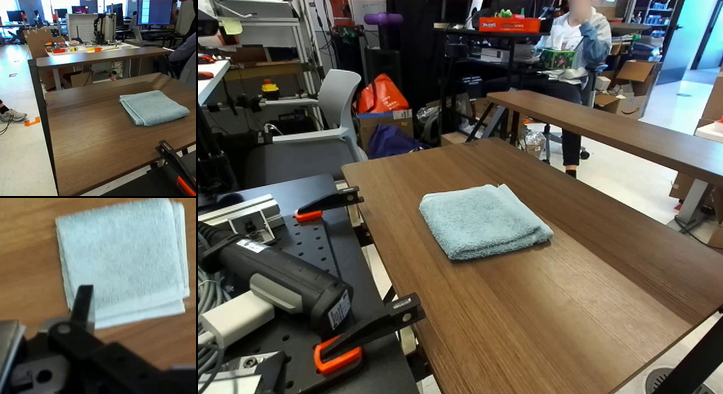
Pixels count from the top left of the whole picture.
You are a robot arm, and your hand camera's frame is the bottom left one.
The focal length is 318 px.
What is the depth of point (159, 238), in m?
0.46
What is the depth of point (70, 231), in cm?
43.5
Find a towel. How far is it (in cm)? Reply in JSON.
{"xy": [125, 256], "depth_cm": 46.1}
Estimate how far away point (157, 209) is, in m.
0.45
